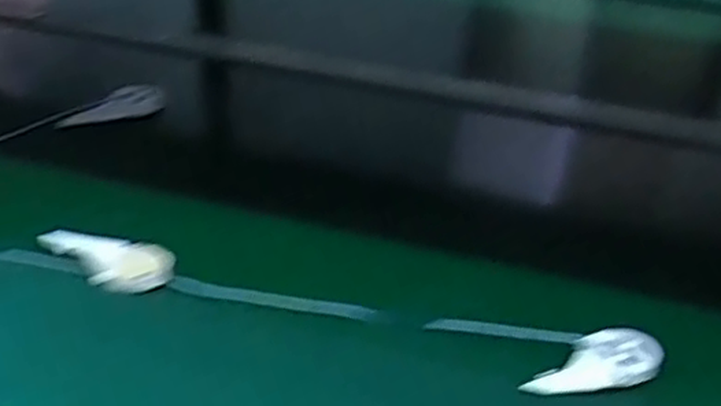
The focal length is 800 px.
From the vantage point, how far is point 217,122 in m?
1.534

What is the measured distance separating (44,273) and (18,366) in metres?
0.069

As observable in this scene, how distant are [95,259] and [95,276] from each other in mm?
18

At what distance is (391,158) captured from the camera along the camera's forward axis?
184.4cm

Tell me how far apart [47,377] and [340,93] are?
45.38 inches

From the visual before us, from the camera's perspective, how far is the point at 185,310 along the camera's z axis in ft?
1.866

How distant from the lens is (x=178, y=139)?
5.164 feet

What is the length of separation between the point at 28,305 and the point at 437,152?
1343 millimetres

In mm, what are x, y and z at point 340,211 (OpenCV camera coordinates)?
(-47, 21, 1923)

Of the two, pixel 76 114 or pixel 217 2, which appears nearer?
pixel 76 114

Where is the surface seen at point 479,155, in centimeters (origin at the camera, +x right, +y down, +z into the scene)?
(27.0, -10.8, 180.9)

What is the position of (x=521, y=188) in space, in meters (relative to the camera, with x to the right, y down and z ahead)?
(0.348, -0.031, 1.714)

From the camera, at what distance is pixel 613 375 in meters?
0.532

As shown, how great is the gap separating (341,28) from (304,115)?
84.2 cm

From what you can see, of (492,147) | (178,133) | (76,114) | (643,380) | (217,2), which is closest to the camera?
(643,380)

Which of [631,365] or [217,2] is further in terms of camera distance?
[217,2]

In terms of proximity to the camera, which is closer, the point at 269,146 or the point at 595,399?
the point at 595,399

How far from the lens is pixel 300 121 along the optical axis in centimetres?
172.9

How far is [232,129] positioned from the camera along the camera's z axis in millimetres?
1578

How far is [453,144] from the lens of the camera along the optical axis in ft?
6.205

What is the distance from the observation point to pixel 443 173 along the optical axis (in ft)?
6.095

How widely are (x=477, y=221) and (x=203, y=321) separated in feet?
4.431

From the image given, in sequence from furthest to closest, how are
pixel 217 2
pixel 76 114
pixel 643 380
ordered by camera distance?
1. pixel 217 2
2. pixel 76 114
3. pixel 643 380
